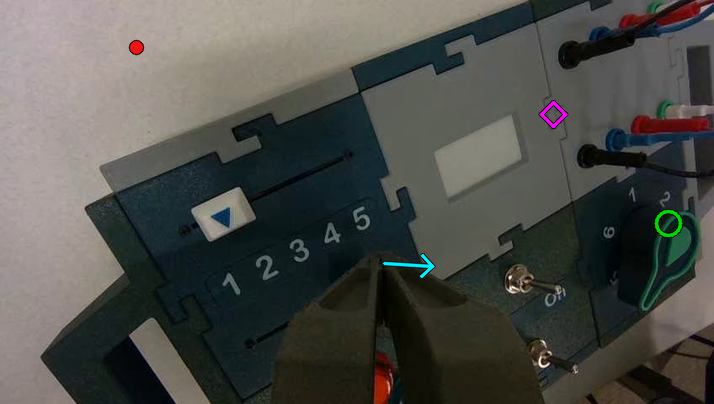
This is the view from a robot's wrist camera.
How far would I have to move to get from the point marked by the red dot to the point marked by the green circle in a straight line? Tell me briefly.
31.0 centimetres or so.
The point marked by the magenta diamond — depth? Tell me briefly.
Looks like 18.9 centimetres.
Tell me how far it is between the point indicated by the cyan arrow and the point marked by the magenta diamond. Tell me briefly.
Roughly 10.2 centimetres.
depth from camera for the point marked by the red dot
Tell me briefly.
19.2 centimetres.
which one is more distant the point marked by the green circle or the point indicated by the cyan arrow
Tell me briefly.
The point marked by the green circle.
